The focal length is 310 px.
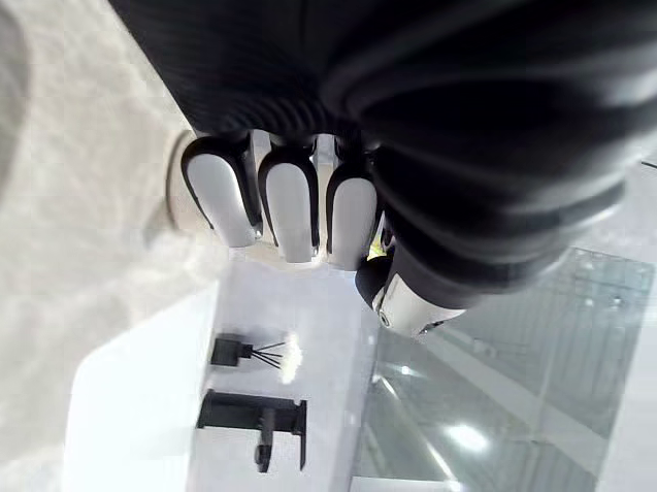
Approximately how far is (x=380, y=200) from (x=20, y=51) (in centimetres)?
12.3

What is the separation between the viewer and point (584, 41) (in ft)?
0.147

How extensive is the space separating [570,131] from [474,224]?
0.071ft

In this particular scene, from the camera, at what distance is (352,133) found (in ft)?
0.256

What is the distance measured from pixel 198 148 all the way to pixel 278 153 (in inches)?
0.83

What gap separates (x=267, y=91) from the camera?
6.6 cm

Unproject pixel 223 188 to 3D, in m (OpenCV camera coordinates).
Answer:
(-0.031, -0.017, 0.094)

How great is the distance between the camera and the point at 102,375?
0.179m

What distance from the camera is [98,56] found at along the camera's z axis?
13.1cm

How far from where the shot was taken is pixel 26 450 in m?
0.127

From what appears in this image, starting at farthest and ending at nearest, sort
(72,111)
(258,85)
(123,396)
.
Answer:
(123,396)
(72,111)
(258,85)

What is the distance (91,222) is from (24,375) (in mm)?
68

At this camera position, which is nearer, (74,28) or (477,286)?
(477,286)

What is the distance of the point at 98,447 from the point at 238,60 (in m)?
0.231

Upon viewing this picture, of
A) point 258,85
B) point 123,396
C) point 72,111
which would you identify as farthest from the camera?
point 123,396

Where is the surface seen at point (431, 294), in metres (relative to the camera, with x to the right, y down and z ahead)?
(0.029, 0.014, 0.086)

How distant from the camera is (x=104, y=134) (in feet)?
0.479

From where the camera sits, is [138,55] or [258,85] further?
[138,55]

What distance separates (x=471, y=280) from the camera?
0.075 m

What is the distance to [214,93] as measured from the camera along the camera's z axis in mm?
68

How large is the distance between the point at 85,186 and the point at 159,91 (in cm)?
7.7

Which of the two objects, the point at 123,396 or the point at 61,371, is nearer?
the point at 61,371

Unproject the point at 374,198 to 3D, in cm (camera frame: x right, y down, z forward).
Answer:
(1.3, -1.3, 8.9)
